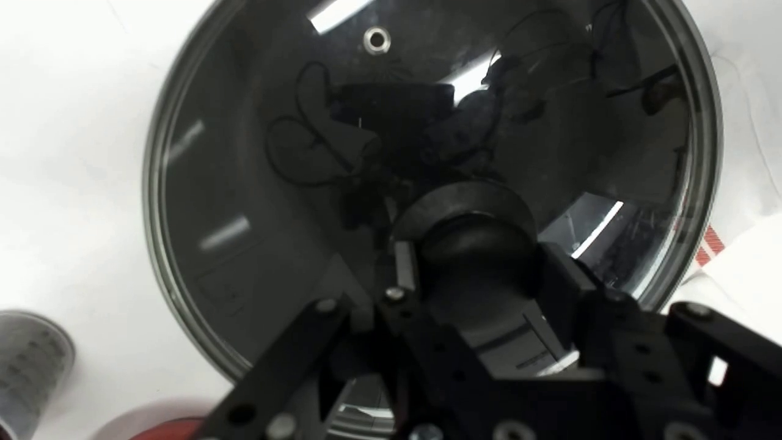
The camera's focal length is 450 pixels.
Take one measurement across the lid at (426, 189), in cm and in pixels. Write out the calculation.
Actual size ≈ 26.2 cm
Endpoints: (145, 189), (713, 189)
Size in the image = 713 - 145 = 568 px
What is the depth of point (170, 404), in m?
0.357
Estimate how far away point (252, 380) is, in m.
0.092
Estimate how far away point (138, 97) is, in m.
0.271
